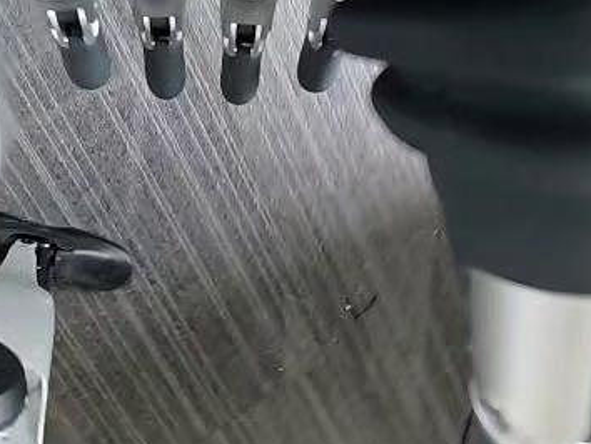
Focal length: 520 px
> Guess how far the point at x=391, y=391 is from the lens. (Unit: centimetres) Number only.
83.0
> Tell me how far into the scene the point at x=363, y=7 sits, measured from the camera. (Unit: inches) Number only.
2.8
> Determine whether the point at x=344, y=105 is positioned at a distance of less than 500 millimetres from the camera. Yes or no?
no
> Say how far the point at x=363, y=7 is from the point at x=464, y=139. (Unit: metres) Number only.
0.023
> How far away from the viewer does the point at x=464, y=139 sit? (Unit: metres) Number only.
0.074
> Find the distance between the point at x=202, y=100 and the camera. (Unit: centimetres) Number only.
62.5
